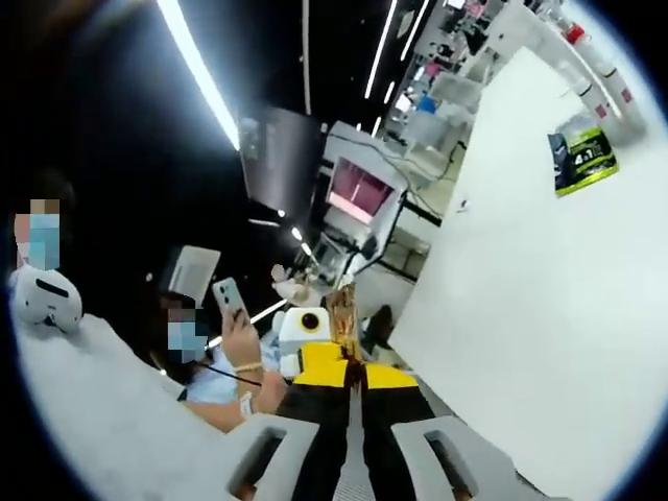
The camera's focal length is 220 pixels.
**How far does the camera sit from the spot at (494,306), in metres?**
Around 0.249 metres.

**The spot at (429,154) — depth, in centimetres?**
Around 288.0 centimetres.

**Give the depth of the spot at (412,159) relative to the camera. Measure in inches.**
Around 125.6 inches.

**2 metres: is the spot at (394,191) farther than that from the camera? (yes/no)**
No.

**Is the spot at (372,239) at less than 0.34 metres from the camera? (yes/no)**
No.

